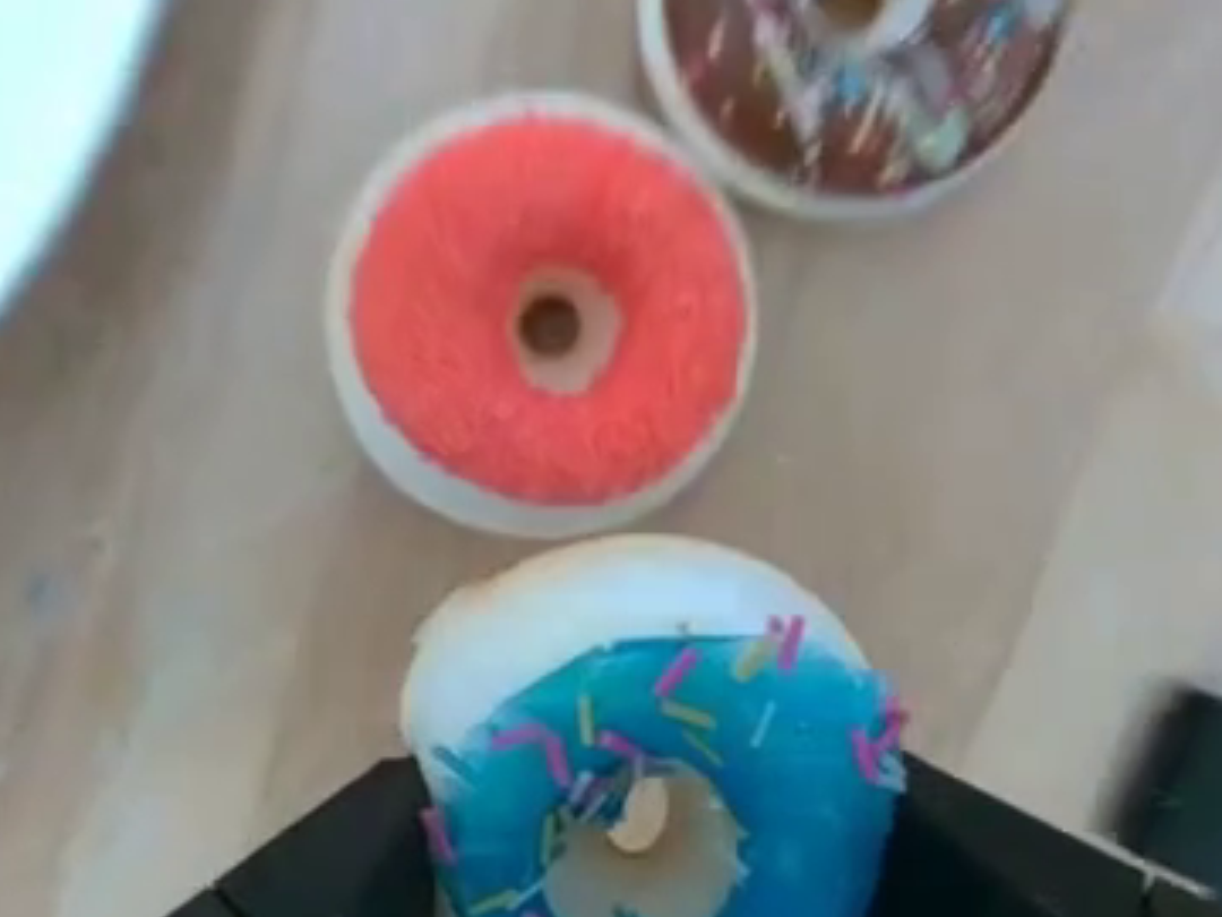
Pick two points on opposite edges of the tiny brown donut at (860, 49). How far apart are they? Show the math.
Real size ≈ 4.3 cm
Edges: (656, 93), (1040, 93)
Size in pixels = 1040 − 656 = 384 px
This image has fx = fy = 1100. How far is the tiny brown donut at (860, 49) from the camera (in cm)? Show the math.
Distance = focal length × real size ÷ size in pixels = 1100 × 4.3 ÷ 384 = 12.3 cm
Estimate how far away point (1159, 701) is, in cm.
15.6
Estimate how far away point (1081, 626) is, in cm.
15.2
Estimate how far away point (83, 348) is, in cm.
13.4
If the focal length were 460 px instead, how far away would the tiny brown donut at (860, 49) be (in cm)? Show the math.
Distance = focal length × real size ÷ size in pixels = 460 × 4.3 ÷ 384 = 5.2 cm
